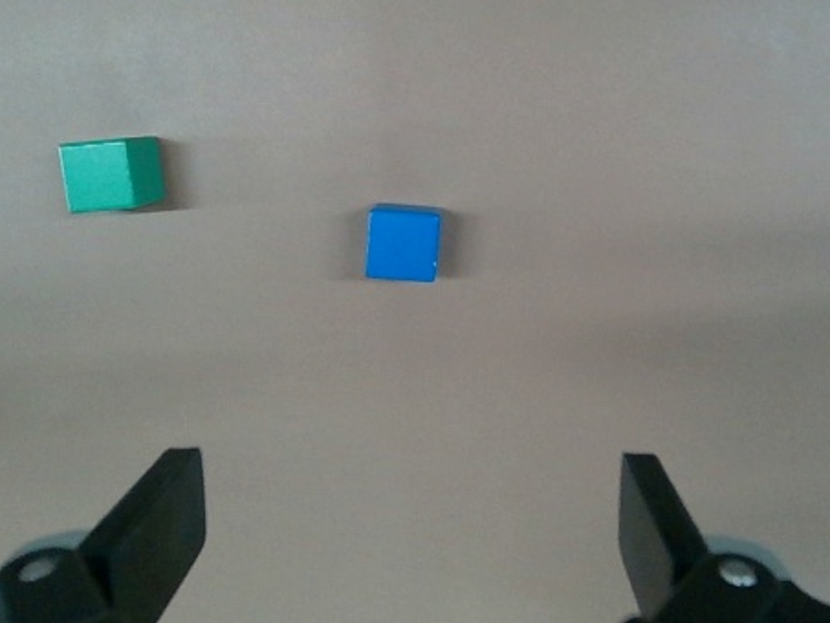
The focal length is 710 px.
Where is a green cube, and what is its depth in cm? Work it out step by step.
Position in the image: (109, 174)
Edge pixels: (108, 139), (115, 210)
Size in pixels = √((115 − 108)² + (210 − 139)²) = 71 px
Actual size ≈ 5.1 cm
Depth = focal length × actual size ÷ size in pixels = 710 × 5.1 ÷ 71 = 51.0 cm
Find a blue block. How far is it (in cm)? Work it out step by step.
Position in the image: (402, 229)
Edge pixels: (400, 278), (406, 205)
Size in pixels = √((406 − 400)² + (278 − 205)²) = 73 px
Actual size ≈ 5.2 cm
Depth = focal length × actual size ÷ size in pixels = 710 × 5.2 ÷ 73 = 50.6 cm
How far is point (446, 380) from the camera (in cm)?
56.8
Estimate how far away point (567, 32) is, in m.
0.533
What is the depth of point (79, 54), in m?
0.536
